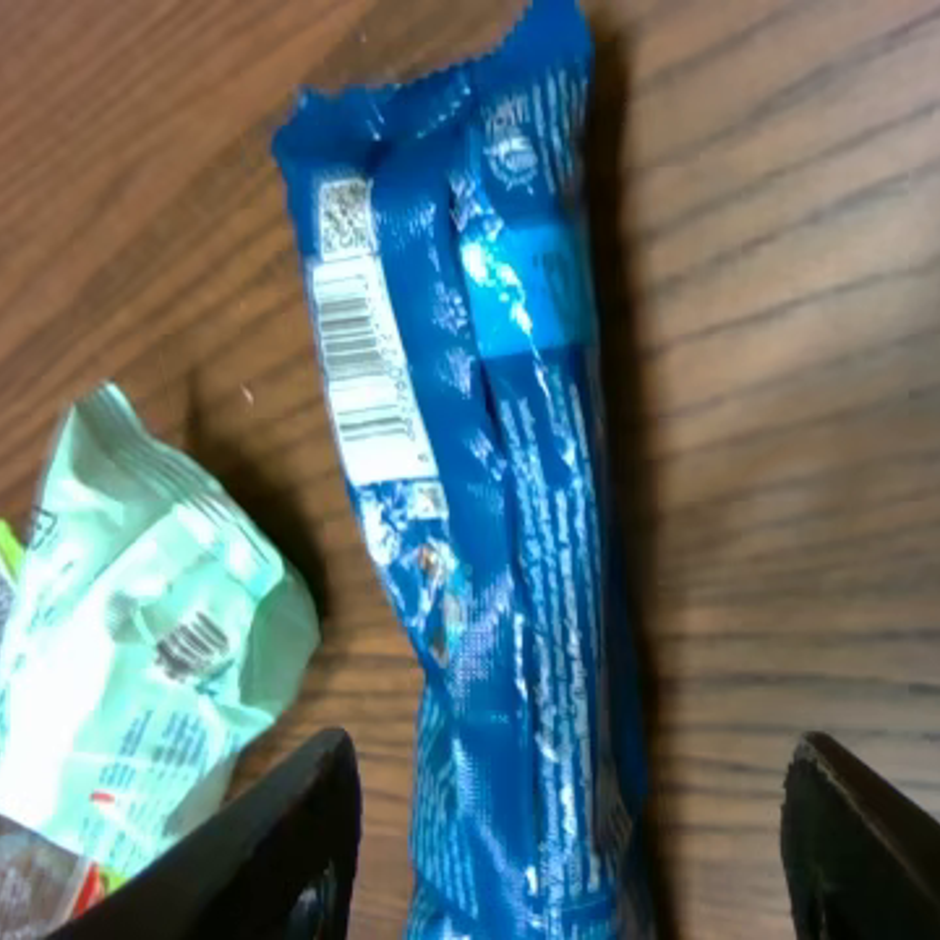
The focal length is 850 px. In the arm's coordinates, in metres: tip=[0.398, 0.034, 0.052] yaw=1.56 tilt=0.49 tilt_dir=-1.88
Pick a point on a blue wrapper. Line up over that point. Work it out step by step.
Blue wrapper: at (432, 160)
Going straight down, the gripper lands at: (728, 578)
Gap right in the image: about -0.038 m
Gap up in the image: about 0.068 m
Image right, in the arm's axes = (cos(yaw), sin(yaw)) = (cos(1.56), sin(1.56)) = (0.011, 1.000)
Image up, in the arm's axes = (-sin(yaw), cos(yaw)) = (-1.000, 0.011)
Move = gap right * image right + gap up * image up = -0.038 * (0.011, 1.000) + 0.068 * (-1.000, 0.011) = (-0.068, -0.037) m
Goal = tip + move = (0.398, 0.034) + (-0.068, -0.037) = (0.330, -0.003) m
Distance to move = sqrt((-0.068)^2 + (-0.037)^2) = 0.077 m
Lined up already (within 0.02 m)? 0.077 >= 0.02, so no
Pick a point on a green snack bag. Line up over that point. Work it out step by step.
Green snack bag: at (165, 625)
Going straight down, the gripper lands at: (728, 578)
Gap right in the image: about -0.111 m
Gap up in the image: about -0.022 m
Image right, in the arm's axes = (cos(yaw), sin(yaw)) = (cos(1.56), sin(1.56)) = (0.011, 1.000)
Image up, in the arm's axes = (-sin(yaw), cos(yaw)) = (-1.000, 0.011)
Move = gap right * image right + gap up * image up = -0.111 * (0.011, 1.000) + (-0.022) * (-1.000, 0.011) = (0.021, -0.111) m
Goal = tip + move = (0.398, 0.034) + (0.021, -0.111) = (0.419, -0.077) m
Distance to move = sqrt(0.021^2 + (-0.111)^2) = 0.113 m
Lined up already (within 0.02 m)? 0.113 >= 0.02, so no
